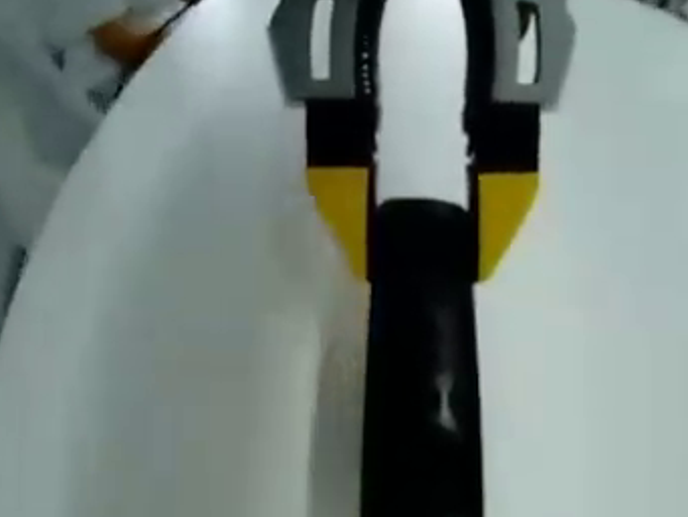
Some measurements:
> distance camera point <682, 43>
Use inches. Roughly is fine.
18 in
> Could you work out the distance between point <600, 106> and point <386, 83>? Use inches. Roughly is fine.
7 in
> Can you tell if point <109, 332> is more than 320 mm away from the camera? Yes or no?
no
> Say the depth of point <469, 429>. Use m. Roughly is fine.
0.11 m
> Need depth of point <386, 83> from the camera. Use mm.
320 mm
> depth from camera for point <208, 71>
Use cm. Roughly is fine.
35 cm
